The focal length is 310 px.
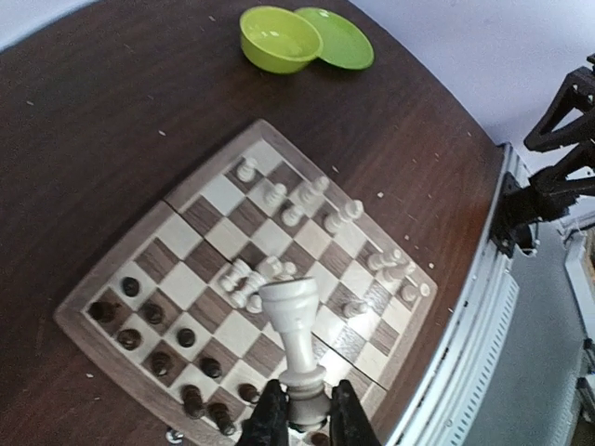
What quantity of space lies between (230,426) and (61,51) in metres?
0.46

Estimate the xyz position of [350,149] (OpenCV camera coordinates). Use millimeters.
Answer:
(57, -109, 397)

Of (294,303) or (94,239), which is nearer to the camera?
(294,303)

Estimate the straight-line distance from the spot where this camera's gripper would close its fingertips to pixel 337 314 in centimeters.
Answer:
20.3

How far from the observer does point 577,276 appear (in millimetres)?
558

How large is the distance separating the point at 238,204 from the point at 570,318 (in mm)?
766

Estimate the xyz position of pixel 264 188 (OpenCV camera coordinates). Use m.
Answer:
(-0.041, -0.043, 0.303)

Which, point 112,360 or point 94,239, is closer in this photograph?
point 112,360

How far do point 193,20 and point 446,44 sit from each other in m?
0.51

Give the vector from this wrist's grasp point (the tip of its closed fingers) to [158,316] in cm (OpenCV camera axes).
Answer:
(-12.0, 1.5, 13.4)

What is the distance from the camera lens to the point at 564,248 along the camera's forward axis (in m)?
0.61

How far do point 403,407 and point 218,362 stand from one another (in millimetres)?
224

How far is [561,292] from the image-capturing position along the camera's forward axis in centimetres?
54.5

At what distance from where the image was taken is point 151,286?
0.768 ft

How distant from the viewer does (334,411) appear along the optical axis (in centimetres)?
7.5

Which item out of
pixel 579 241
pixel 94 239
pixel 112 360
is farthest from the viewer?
pixel 579 241

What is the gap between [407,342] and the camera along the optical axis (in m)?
0.32

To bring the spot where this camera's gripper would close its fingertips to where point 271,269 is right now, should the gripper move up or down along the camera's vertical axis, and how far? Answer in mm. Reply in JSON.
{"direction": "up", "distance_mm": 23}

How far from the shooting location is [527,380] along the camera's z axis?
0.42 m

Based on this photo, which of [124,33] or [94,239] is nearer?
[94,239]

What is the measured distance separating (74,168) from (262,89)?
0.800 ft

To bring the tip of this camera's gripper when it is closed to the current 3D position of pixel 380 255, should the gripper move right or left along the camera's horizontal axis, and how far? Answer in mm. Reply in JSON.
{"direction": "right", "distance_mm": 77}

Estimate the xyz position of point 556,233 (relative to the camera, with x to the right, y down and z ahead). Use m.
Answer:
(0.615, 0.003, 0.604)

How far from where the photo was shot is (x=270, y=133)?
1.066ft

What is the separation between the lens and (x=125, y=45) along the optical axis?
1.022 ft

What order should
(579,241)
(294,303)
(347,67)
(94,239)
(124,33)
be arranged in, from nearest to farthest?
(294,303) < (94,239) < (124,33) < (347,67) < (579,241)

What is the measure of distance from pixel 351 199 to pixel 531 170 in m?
0.58
